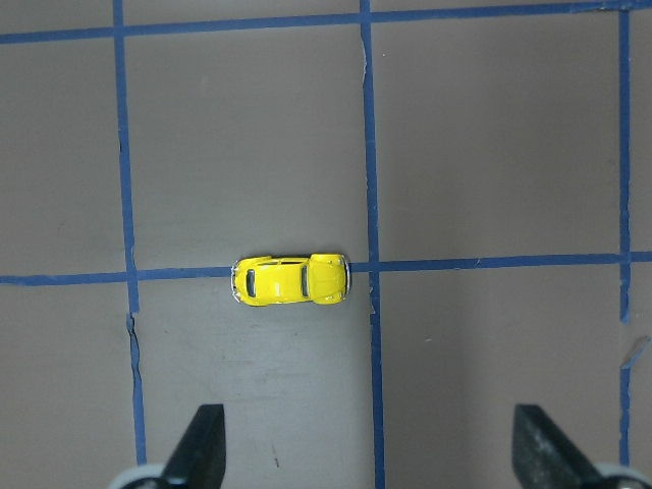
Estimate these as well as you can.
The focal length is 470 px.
[request] In the approach direction, what's the distance between the fingertips and the yellow beetle car?
[reply] Measured along the approach axis, the fingertips are short of the yellow beetle car by 279 millimetres.
[request] Give me the side offset to the yellow beetle car, measured from the fingertips.
[reply] The TCP must translate sideways to align with the yellow beetle car, by 74 millimetres to the left.
